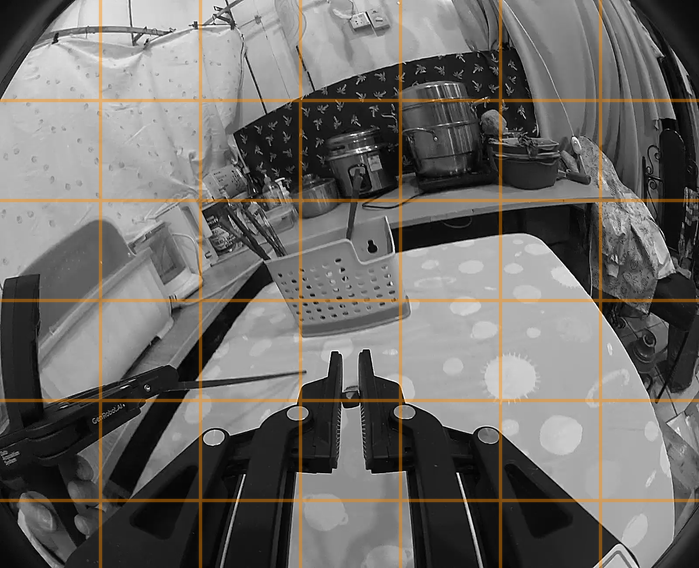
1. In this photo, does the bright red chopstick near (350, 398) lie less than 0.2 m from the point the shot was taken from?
Yes.
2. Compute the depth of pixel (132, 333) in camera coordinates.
The camera is 0.393 m from pixel (132, 333).
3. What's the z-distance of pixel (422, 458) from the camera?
It's 0.057 m away.
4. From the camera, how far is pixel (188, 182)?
It's 0.932 m away.
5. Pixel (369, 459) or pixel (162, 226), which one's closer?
Going with pixel (369, 459).
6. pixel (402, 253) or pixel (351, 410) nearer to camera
Should be pixel (351, 410).
